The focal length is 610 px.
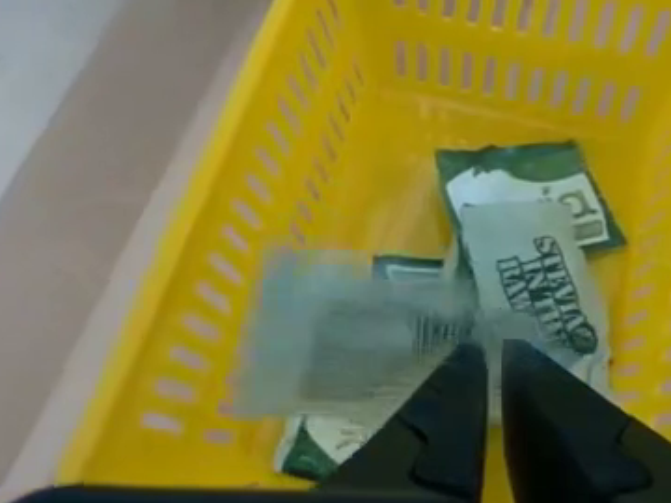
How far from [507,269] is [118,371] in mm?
92

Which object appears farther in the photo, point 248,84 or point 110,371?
point 248,84

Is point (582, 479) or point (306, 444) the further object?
point (306, 444)

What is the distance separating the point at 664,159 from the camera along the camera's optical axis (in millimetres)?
158

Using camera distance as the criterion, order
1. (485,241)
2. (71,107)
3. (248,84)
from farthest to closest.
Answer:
1. (71,107)
2. (485,241)
3. (248,84)

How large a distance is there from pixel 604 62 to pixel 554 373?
110mm

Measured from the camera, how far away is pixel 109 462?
0.111 m

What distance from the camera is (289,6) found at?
0.464ft

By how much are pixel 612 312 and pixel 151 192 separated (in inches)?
5.53

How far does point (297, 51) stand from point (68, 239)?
0.307 feet

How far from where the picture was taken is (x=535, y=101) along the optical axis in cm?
17.7

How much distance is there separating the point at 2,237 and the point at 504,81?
0.515 feet

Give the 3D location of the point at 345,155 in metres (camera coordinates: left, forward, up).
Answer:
(-0.004, 0.183, 0.029)

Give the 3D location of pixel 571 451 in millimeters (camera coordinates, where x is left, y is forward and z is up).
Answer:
(-26, 62, -22)

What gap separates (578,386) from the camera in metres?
0.079

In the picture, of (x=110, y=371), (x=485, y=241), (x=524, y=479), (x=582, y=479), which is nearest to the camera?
(x=582, y=479)

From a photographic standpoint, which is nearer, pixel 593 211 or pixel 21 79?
pixel 593 211

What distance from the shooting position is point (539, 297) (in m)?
0.147

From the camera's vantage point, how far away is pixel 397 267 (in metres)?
0.161

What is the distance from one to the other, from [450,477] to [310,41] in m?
0.121

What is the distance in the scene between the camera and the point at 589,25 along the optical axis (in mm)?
152

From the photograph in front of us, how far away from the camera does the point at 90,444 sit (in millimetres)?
108

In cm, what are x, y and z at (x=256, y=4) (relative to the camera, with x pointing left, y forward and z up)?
(2.7, 21.9, 8.7)
